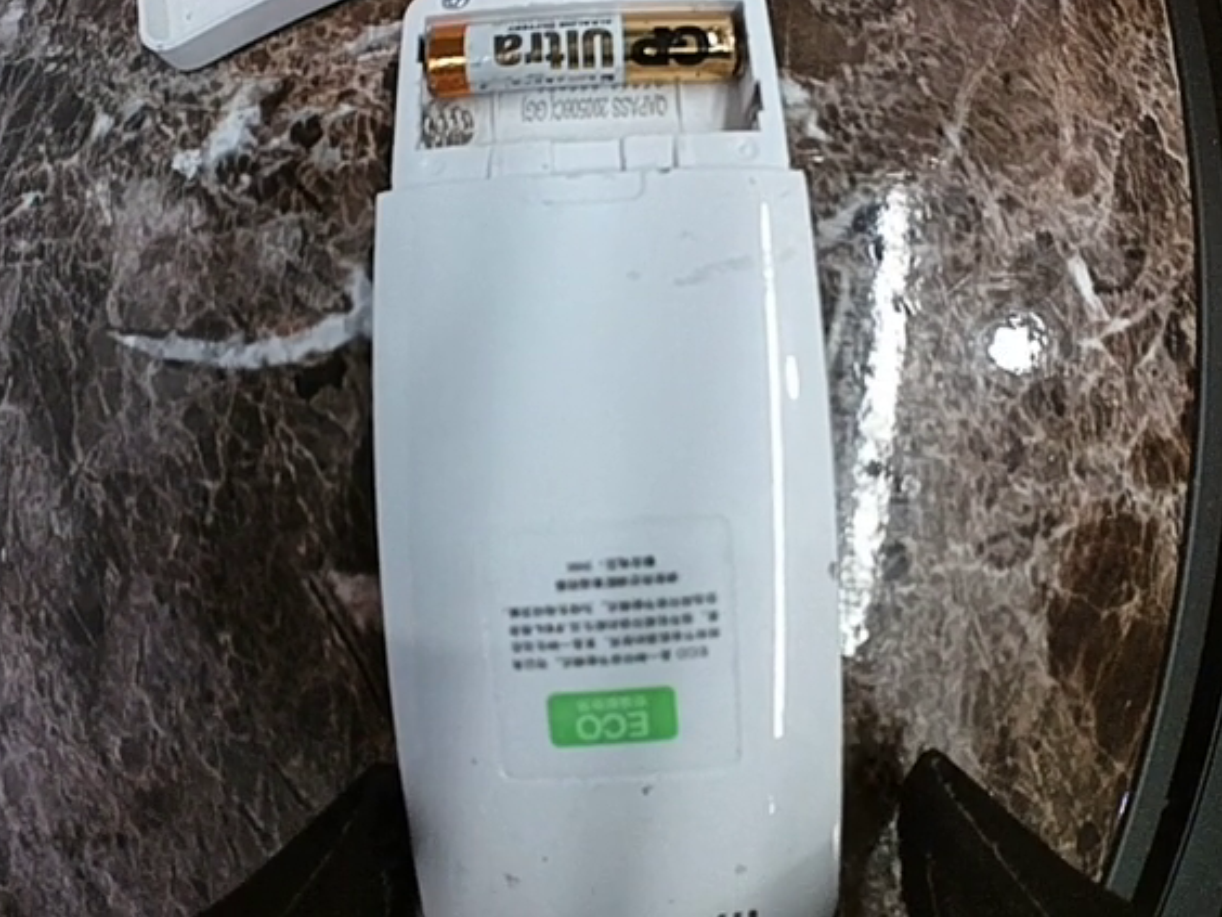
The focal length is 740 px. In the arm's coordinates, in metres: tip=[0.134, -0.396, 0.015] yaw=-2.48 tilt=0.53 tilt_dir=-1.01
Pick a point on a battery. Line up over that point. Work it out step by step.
Battery: pixel (596, 48)
Spot straight below the gripper: (660, 802)
Error right in the picture: about -0.006 m
Error up in the picture: about 0.103 m
Picture right, in the arm's axes = (cos(yaw), sin(yaw)) = (cos(-2.48), sin(-2.48)) = (-0.789, -0.614)
Picture up, in the arm's axes = (-sin(yaw), cos(yaw)) = (0.614, -0.789)
Move = error right * picture right + error up * picture up = -0.006 * (-0.789, -0.614) + 0.103 * (0.614, -0.789) = (0.068, -0.078) m
New position = tip + move = (0.134, -0.396) + (0.068, -0.078) = (0.202, -0.474) m
Distance to move = sqrt(0.068^2 + (-0.078)^2) = 0.103 m
Lined up before the move (within 0.02 m)? 0.103 >= 0.02, so no
